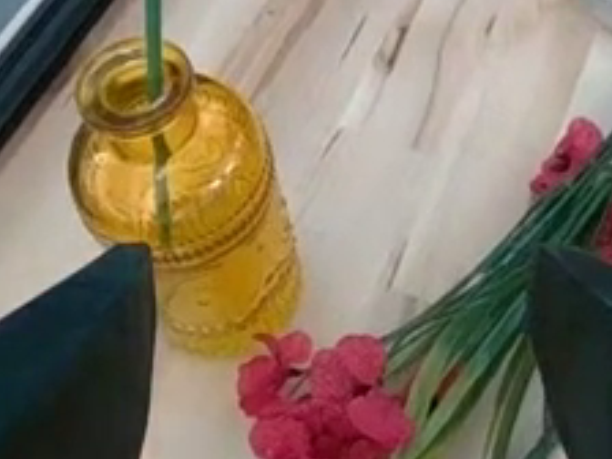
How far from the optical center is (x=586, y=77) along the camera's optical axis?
382 millimetres

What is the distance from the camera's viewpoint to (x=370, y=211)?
36.1 centimetres

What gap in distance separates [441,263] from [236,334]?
0.275 feet

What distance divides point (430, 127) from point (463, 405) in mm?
133

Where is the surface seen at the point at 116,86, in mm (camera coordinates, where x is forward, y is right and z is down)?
(250, -55, -41)

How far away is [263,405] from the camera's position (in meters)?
0.31

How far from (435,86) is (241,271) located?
145mm

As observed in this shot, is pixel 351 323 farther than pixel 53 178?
No

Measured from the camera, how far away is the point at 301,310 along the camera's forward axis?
0.34 meters

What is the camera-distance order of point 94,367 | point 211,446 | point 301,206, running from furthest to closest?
point 301,206
point 211,446
point 94,367

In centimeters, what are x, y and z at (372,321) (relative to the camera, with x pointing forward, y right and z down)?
(33.8, 2.4, 3.3)

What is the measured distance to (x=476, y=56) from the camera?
0.40m

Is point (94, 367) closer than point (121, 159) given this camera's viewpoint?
Yes

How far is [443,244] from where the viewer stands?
1.150ft

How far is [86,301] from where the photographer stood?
0.09 metres

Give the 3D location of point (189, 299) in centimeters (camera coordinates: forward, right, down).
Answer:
(29.6, -3.9, 2.3)

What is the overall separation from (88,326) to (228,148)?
190 millimetres

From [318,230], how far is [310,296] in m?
0.03

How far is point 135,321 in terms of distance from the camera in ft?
0.30

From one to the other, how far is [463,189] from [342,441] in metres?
0.13

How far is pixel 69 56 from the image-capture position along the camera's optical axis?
0.42 meters

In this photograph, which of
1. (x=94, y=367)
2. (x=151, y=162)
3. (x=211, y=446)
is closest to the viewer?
(x=94, y=367)

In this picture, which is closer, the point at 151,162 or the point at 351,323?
the point at 151,162
